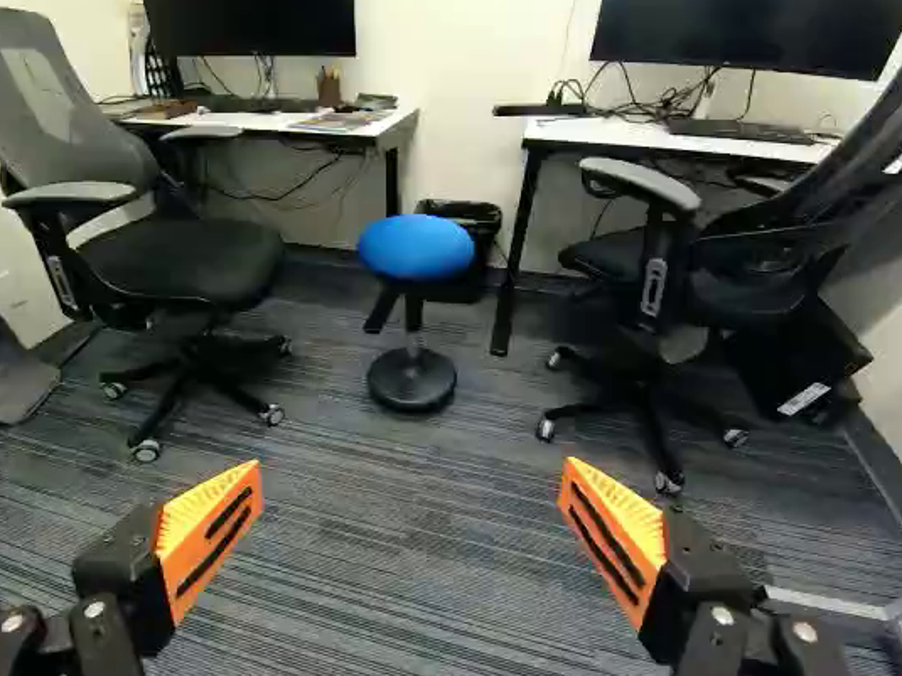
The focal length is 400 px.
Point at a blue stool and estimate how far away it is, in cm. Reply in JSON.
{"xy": [413, 252], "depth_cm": 101.0}
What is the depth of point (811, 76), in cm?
128.6
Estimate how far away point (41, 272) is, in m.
1.539
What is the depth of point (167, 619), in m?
0.122
